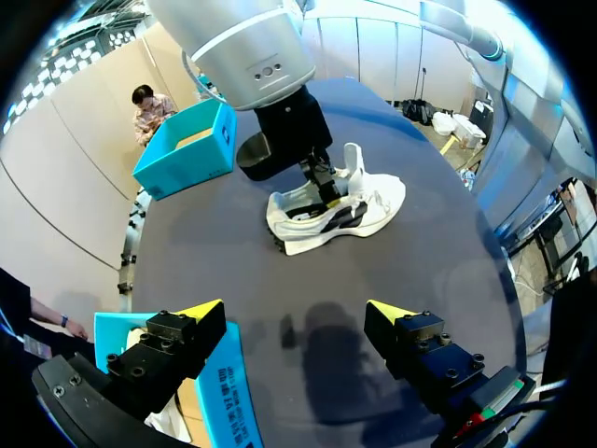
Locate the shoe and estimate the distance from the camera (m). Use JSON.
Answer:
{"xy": [372, 202], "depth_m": 0.336}

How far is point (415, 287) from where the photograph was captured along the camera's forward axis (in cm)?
30.7

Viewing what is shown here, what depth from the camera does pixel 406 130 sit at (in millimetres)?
540

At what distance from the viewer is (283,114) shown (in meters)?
0.17

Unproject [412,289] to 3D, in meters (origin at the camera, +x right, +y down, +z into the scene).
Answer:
(0.214, 0.112, 0.306)

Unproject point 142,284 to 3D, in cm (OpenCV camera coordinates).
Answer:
(-41.3, 14.8, 39.3)

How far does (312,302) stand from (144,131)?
6.716 feet

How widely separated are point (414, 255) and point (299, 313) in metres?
0.25

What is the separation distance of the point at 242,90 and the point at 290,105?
5.0 cm

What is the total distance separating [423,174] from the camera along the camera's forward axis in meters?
0.43

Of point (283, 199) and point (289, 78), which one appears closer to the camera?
point (289, 78)

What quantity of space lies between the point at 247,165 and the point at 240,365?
0.31m

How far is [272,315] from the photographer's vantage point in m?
0.33

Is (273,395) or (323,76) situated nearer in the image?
(273,395)

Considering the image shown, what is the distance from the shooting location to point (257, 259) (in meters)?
0.39

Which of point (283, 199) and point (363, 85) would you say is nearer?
point (283, 199)

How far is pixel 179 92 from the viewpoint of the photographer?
6.580 ft

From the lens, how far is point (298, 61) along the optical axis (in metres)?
0.12
